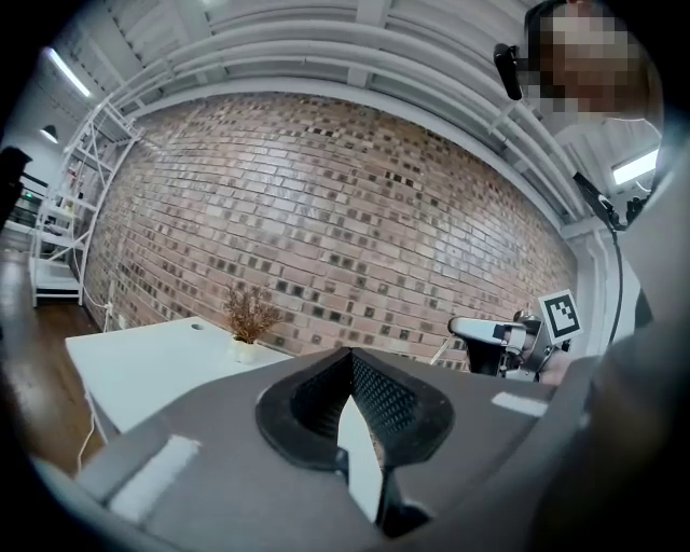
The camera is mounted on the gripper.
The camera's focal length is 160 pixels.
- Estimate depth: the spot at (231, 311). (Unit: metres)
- 0.458m.
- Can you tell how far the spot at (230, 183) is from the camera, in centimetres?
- 70.0cm.
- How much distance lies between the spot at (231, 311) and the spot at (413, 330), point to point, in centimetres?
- 76.3cm.
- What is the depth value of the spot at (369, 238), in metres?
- 0.747m.
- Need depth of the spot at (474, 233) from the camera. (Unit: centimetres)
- 82.5cm.
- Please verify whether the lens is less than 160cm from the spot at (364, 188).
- Yes.
